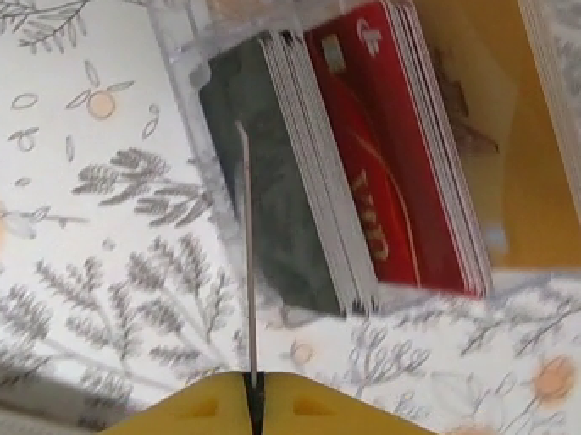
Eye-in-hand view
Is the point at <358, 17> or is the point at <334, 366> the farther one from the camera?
The point at <334, 366>
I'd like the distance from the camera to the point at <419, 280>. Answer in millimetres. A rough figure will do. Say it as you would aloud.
Two hundred three millimetres
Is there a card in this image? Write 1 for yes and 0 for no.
1
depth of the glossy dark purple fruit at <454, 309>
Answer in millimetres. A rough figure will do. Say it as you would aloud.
Not found
